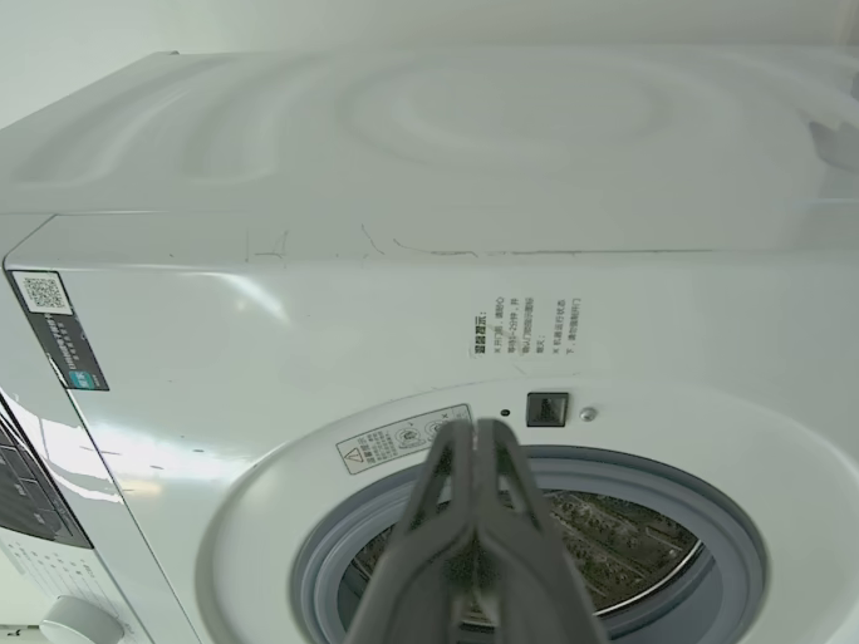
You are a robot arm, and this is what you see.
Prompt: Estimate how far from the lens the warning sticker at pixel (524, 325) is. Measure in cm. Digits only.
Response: 27.9

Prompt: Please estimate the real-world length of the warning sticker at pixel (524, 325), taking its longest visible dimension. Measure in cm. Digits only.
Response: 4.9

